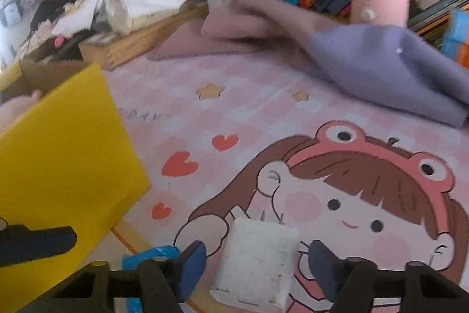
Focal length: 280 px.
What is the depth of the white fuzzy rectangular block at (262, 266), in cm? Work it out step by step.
Real size ≈ 4.2 cm
Endpoints: (221, 257), (294, 274)
Size in pixels = √((294 - 221)² + (274 - 257)²) = 75 px
Distance = focal length × real size / size in pixels = 280 × 4.2 / 75 = 15.7 cm
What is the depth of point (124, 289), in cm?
8.0
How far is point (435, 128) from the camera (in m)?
0.257
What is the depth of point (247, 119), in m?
0.283
